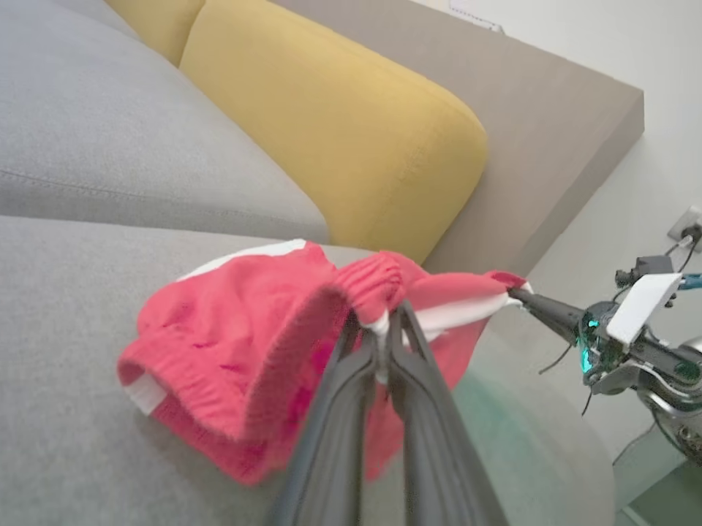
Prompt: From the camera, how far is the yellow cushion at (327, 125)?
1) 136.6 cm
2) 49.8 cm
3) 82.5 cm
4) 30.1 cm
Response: 3) 82.5 cm

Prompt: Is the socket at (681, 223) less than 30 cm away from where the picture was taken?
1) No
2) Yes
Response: 1) No

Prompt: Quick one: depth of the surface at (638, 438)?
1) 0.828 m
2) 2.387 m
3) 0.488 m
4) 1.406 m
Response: 1) 0.828 m

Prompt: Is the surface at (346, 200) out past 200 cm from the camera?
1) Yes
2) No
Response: 2) No

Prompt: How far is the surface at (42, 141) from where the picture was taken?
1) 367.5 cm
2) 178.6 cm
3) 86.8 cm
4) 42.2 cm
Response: 4) 42.2 cm

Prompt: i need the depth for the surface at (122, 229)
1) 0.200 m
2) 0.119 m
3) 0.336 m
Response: 3) 0.336 m

